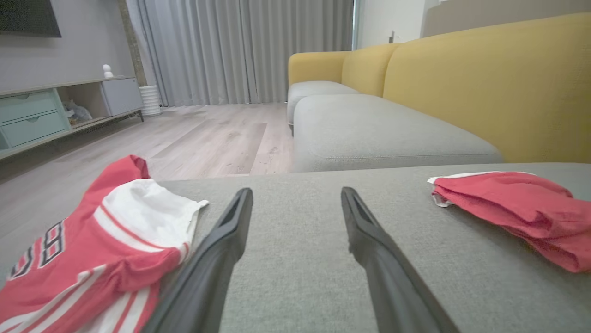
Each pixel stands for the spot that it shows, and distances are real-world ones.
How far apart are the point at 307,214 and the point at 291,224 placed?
0.088 ft

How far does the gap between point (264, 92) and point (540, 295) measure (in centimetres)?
361.2

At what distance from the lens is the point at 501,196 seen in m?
0.223

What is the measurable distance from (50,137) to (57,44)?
1004 millimetres

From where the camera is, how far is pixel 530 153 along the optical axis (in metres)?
0.580

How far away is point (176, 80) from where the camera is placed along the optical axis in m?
3.314

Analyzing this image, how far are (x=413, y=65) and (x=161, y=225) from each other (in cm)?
134.4

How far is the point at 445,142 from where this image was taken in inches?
24.61

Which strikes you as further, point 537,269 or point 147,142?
point 147,142

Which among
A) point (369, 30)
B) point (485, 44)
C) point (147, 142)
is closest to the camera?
point (485, 44)

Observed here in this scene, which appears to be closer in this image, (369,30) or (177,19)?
(369,30)

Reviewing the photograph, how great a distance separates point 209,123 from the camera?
2365 millimetres

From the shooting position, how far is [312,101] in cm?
127.3

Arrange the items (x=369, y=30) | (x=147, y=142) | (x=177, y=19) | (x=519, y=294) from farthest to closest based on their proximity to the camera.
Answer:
(x=177, y=19) > (x=369, y=30) > (x=147, y=142) > (x=519, y=294)

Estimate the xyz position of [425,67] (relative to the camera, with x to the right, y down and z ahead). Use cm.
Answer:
(61.3, -51.5, 104.1)

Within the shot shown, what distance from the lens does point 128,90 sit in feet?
7.487

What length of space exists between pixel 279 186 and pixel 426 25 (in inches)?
72.19

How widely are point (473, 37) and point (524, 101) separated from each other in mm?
363

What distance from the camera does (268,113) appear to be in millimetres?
2730

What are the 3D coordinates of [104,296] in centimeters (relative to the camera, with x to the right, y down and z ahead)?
(-13.5, 8.4, 15.2)

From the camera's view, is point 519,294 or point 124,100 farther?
point 124,100

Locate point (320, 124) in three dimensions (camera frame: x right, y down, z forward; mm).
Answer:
(90, -188, 807)

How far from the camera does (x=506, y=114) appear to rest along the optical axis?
2.084 ft
